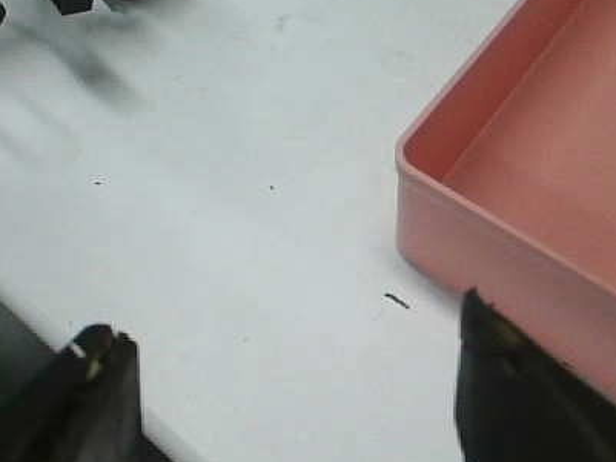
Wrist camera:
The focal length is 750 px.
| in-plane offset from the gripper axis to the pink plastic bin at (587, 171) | 181 millimetres right; 91 millimetres down |
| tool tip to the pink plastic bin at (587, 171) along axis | 331 millimetres |
